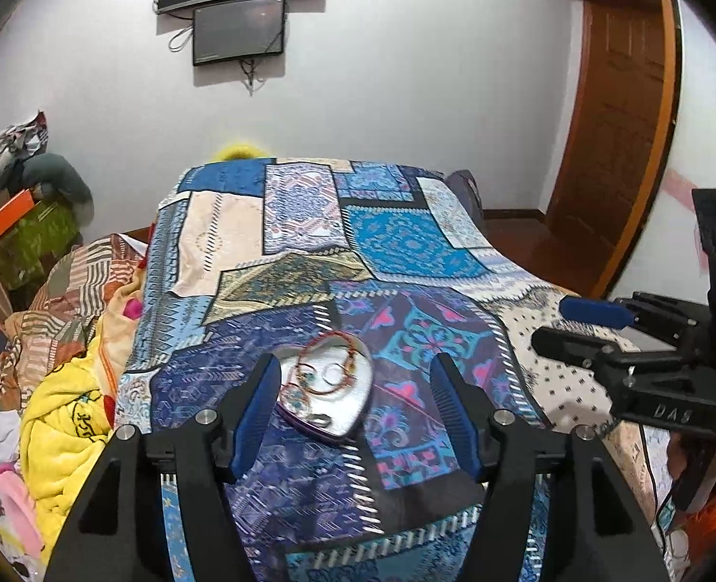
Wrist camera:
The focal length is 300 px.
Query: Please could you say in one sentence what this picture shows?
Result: The picture shows a gripper's view of a bedroom, with a heart-shaped container of jewelry sitting between its two fingers on a patterned bed.
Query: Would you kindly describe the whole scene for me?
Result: A black gripper with blue pads on its fingers reaches over a bed with a patchwork cover, where a small heart-shaped container holds bracelets and other jewelry. Colorful fabrics, including a bright yellow one, are piled on the left, and another black gripper-like device comes in from the right. Behind the bed are a pale wall with a mounted screen and a brown door.
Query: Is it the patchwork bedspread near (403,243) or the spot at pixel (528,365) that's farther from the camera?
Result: The patchwork bedspread near (403,243)
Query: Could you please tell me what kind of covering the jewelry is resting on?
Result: It is resting on a patchwork-patterned cover, mostly in blues and purples.
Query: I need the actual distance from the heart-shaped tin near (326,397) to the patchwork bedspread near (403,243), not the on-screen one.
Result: 428 mm
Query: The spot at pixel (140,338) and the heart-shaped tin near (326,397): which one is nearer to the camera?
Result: The heart-shaped tin near (326,397)
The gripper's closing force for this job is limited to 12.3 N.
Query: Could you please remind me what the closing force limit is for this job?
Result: The closing force limit is 12.3 N.
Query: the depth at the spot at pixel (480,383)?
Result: 289 mm
